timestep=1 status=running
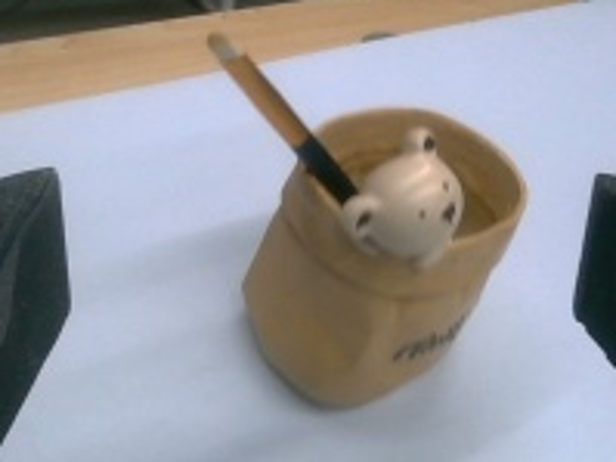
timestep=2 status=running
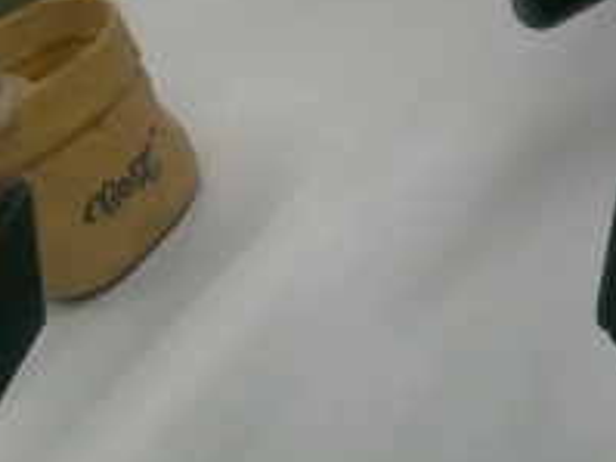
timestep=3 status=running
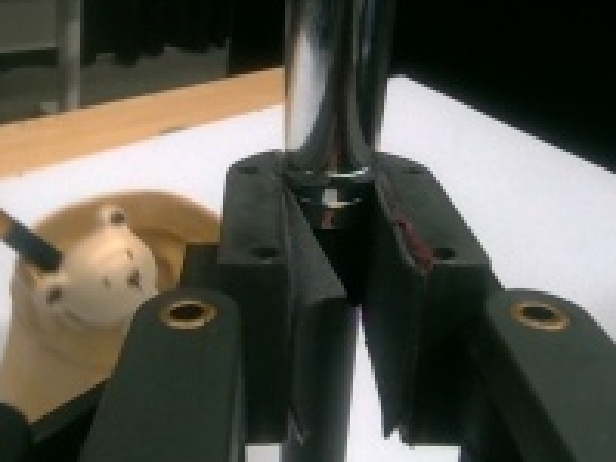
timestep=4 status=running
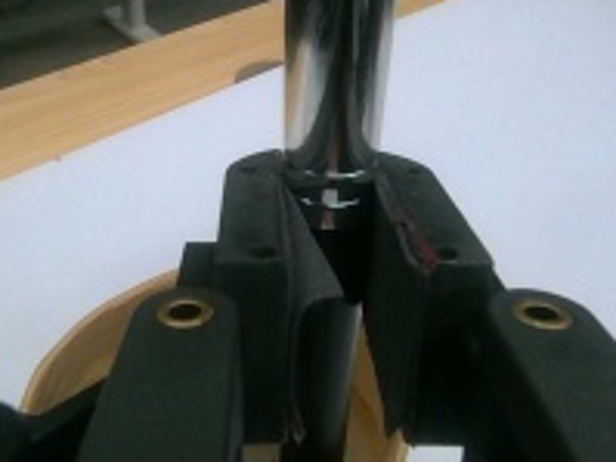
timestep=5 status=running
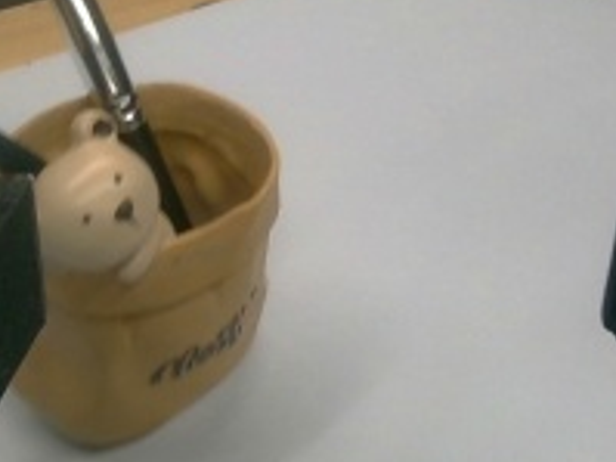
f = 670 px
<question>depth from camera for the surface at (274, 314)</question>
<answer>That's 244 millimetres.</answer>
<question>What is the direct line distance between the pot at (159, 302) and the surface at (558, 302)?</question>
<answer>Straight line: 169 millimetres.</answer>
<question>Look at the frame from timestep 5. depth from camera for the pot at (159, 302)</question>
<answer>Close to 162 millimetres.</answer>
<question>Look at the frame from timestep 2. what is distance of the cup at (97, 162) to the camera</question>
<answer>Roughly 209 millimetres from the viewpoint.</answer>
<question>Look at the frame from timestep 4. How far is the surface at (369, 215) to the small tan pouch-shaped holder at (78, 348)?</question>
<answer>Around 62 millimetres, point to point.</answer>
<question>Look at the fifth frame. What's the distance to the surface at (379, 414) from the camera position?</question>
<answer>Looks like 222 millimetres.</answer>
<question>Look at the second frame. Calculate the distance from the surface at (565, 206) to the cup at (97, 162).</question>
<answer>My estimate is 144 millimetres.</answer>
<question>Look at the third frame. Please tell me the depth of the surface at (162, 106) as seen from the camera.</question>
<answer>That's 543 millimetres.</answer>
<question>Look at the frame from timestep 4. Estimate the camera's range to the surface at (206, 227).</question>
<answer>That's 271 millimetres.</answer>
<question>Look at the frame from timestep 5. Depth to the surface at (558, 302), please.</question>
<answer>Around 268 millimetres.</answer>
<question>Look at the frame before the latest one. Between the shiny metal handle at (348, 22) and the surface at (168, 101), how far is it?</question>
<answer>That's roughly 291 millimetres.</answer>
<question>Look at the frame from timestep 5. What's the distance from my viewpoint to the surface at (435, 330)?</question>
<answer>The surface at (435, 330) sits about 249 millimetres away.</answer>
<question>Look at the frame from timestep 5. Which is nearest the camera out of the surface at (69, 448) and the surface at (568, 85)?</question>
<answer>Going with the surface at (69, 448).</answer>
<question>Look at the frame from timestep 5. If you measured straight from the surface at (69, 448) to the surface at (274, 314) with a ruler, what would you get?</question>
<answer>The distance is about 81 millimetres.</answer>
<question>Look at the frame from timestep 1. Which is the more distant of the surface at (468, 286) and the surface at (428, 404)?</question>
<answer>That's the surface at (428, 404).</answer>
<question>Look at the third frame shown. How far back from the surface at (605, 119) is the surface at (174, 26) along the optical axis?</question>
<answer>About 1478 millimetres.</answer>
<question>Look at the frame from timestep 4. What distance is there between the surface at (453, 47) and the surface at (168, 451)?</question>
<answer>~385 millimetres</answer>
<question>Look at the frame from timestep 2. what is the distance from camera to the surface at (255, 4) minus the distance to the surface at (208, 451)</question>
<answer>171 millimetres more distance.</answer>
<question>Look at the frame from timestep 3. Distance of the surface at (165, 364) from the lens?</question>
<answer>About 63 millimetres.</answer>
